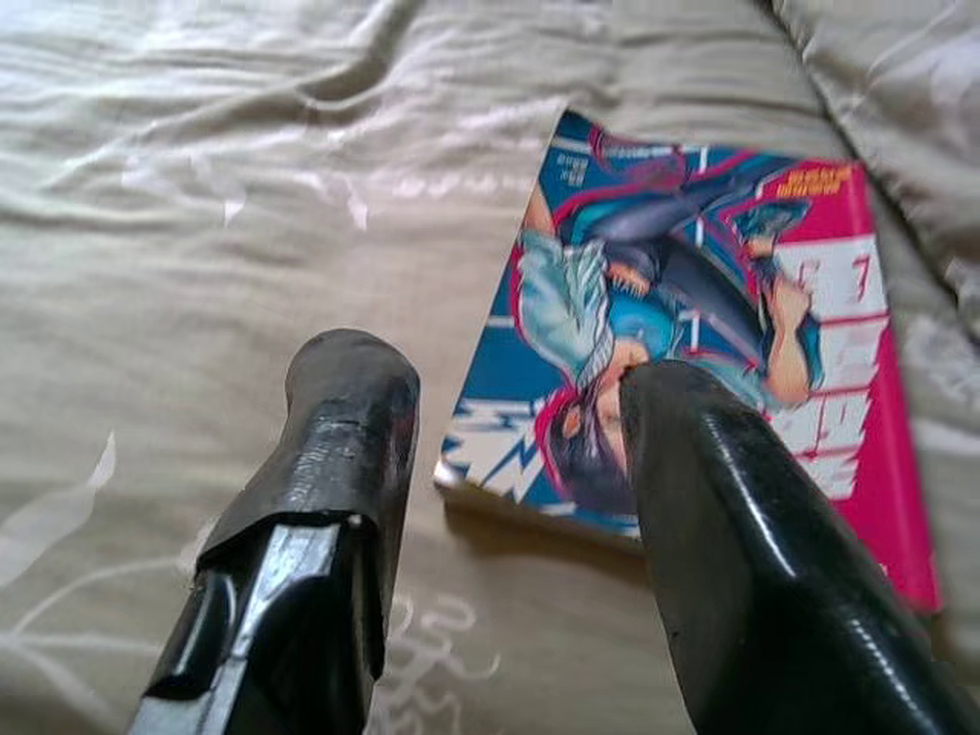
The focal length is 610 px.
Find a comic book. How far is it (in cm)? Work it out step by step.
Location: (718, 336)
Edge pixels: (491, 306), (900, 390)
Size in the image = sqrt((900 - 491)^2 + (390 - 306)^2) = 418 px
Actual size: about 14.7 cm
Distance = focal length * actual size / size in the image = 610 * 14.7 / 418 = 21.5 cm
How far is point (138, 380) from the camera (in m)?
0.215
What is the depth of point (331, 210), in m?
0.277
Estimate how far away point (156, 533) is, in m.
0.182
